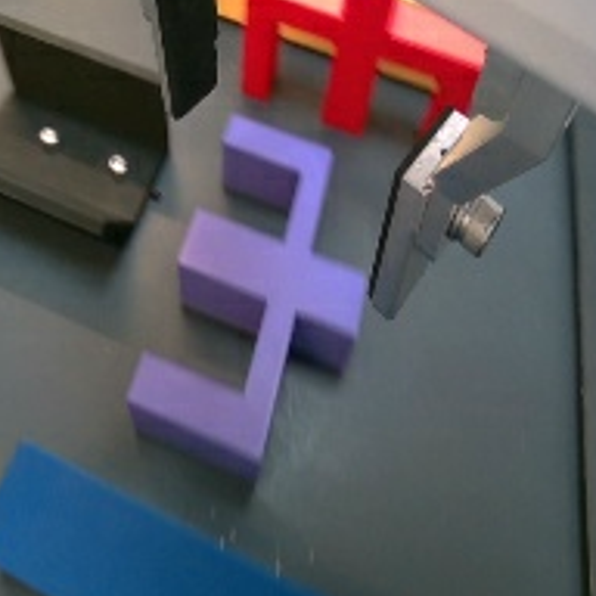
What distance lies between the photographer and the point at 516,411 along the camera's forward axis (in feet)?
0.943

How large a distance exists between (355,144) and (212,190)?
10.9cm

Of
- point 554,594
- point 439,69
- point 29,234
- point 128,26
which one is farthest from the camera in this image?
point 128,26

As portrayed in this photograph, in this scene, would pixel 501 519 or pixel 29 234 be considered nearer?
pixel 501 519

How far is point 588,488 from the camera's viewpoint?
0.266 m

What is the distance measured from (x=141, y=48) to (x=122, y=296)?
0.172m

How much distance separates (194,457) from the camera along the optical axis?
9.75 inches

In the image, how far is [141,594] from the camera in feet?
0.614

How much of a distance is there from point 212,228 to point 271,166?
0.180 feet

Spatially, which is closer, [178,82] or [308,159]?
[178,82]

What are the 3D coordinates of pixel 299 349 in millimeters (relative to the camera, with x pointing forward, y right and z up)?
(280, 0, -22)

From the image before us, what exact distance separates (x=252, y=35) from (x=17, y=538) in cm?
26.4

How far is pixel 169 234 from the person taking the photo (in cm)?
30.0

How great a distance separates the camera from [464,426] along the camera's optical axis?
27.8 cm

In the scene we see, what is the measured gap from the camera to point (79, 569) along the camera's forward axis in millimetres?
187

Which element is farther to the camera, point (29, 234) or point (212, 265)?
point (29, 234)

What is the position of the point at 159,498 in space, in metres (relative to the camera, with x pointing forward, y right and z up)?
(0.237, -0.069, -0.075)

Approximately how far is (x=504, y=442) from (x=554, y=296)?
9.1 cm

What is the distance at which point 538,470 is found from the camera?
0.902 ft

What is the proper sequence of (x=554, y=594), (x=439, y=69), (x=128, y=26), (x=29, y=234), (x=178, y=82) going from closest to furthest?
(x=178, y=82)
(x=554, y=594)
(x=29, y=234)
(x=439, y=69)
(x=128, y=26)

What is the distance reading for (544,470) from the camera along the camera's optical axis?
27.5cm

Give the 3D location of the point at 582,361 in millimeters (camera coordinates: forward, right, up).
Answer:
(299, 166, -28)

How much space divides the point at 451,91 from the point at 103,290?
23.8 centimetres
